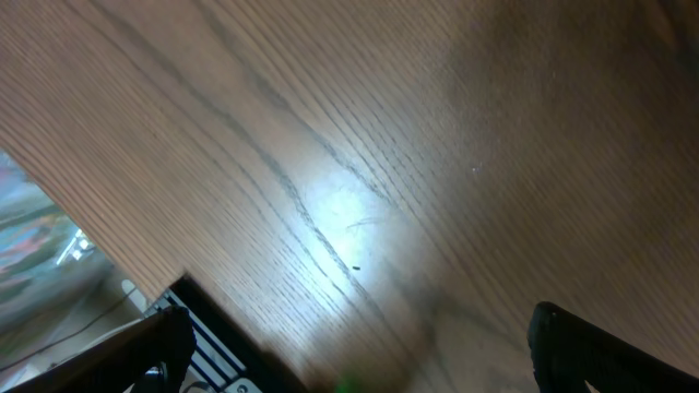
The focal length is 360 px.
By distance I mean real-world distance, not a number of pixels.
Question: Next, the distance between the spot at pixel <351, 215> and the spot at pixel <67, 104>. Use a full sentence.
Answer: The spot at pixel <67, 104> lies at a distance from the spot at pixel <351, 215> of about 10.7 inches.

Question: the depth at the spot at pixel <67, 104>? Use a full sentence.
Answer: The camera is separated from the spot at pixel <67, 104> by 12.2 inches.

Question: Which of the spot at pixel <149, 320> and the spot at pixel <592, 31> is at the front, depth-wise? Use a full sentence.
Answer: Of the two, the spot at pixel <149, 320> and the spot at pixel <592, 31>, the one nearest the camera is the spot at pixel <149, 320>.

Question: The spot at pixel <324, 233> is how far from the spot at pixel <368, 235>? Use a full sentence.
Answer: The spot at pixel <368, 235> and the spot at pixel <324, 233> are 1.4 inches apart.

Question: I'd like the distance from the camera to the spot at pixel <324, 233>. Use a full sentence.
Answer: The distance between the camera and the spot at pixel <324, 233> comes out to 11.3 inches.

